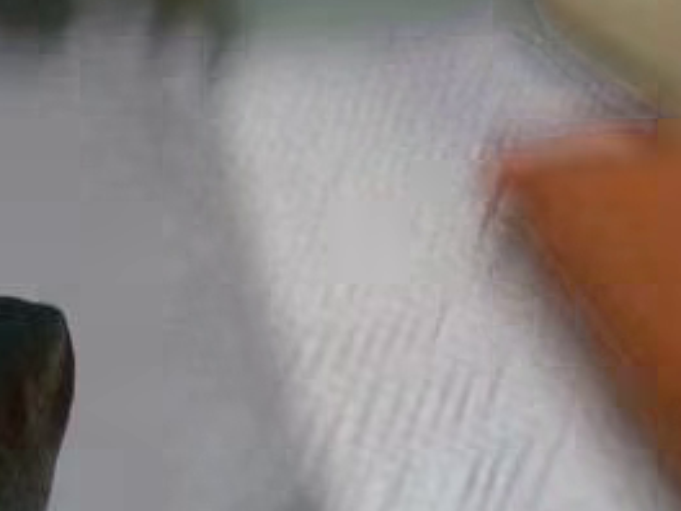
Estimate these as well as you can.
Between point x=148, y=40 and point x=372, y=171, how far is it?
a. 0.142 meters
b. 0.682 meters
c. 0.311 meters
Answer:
c.
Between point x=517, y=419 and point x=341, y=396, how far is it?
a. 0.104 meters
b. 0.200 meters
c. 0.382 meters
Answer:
a.
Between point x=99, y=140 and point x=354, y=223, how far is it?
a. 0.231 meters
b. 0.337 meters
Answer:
a.
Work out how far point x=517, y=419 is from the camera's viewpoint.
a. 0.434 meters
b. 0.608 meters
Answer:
b.
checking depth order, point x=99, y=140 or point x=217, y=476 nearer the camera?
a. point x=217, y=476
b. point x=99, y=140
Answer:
a.
